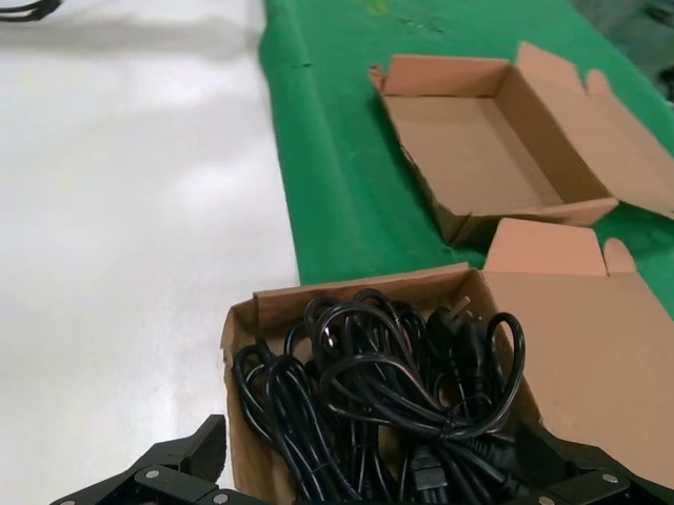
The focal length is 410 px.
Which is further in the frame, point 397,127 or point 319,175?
point 397,127

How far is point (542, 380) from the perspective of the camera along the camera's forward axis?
302 millimetres

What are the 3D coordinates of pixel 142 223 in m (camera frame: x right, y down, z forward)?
(-0.182, -0.029, 0.380)

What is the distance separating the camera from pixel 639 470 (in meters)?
0.288

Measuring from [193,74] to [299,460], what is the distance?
1.517ft

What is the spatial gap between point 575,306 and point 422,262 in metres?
0.139

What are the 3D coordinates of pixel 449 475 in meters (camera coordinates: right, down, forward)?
(0.066, 0.132, 0.246)

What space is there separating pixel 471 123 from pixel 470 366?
14.13 inches

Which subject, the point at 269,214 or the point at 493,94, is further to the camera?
the point at 493,94

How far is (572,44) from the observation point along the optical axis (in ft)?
2.366

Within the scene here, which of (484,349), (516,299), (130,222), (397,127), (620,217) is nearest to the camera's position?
(484,349)

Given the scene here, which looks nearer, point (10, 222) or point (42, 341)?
point (42, 341)

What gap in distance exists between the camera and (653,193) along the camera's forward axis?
1.598 feet

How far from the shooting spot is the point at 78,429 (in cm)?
28.2

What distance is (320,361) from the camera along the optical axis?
9.83 inches

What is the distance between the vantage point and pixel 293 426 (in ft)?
0.867

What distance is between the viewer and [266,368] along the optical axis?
0.274 m

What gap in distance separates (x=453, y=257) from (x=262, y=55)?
1.188 ft

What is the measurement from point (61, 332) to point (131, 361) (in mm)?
59

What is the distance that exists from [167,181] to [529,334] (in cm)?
36.0

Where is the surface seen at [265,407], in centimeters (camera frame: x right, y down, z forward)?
(-4.7, 9.7, 26.1)

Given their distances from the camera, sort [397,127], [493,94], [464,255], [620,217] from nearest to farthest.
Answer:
1. [464,255]
2. [397,127]
3. [620,217]
4. [493,94]

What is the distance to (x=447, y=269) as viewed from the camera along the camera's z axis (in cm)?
33.9
